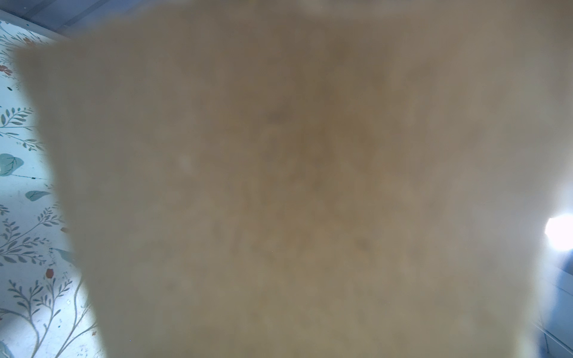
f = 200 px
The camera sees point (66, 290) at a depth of 22 centimeters.
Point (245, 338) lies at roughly 7 centimeters from the camera.
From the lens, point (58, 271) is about 22 centimeters away.
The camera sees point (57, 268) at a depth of 22 centimeters.
